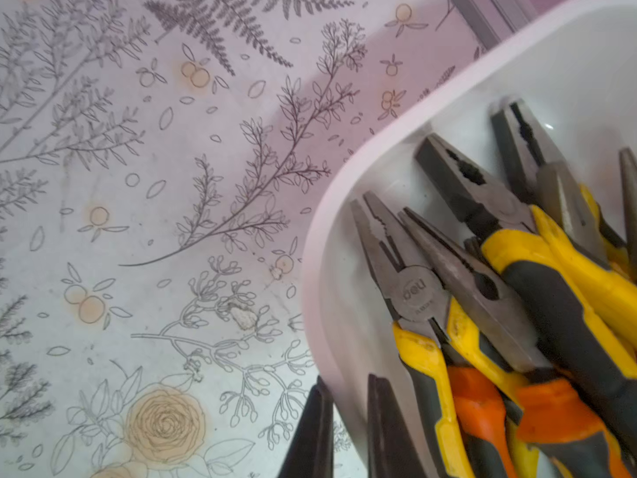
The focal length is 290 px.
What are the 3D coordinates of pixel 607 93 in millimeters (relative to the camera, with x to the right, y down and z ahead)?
(123, -58, 113)

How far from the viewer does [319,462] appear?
0.069 meters

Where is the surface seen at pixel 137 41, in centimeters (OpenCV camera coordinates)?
(-8.3, -8.6, 14.5)

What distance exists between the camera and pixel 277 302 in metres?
0.153

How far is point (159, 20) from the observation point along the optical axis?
144mm

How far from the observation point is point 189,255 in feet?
0.501

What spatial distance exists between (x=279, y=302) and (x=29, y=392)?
127 millimetres

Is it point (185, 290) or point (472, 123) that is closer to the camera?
point (472, 123)

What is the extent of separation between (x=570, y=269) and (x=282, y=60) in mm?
145

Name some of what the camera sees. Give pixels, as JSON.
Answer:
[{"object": "white storage box", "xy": [388, 148]}]

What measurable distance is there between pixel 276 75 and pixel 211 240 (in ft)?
0.266

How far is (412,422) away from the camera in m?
0.119

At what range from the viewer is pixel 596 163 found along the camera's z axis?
12.6 cm

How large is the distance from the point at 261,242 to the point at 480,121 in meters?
0.118

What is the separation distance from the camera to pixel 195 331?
155 millimetres

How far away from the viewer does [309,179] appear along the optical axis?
147 millimetres

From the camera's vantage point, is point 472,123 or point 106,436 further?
point 106,436
